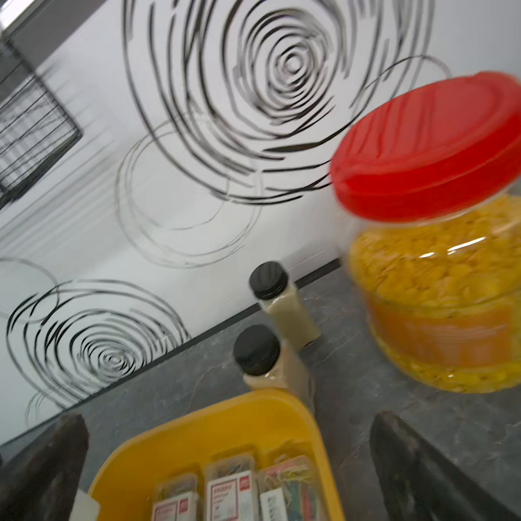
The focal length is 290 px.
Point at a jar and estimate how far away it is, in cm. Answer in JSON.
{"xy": [455, 192], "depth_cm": 14.6}
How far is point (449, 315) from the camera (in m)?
0.188
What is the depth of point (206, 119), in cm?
34.1
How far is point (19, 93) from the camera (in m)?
0.273
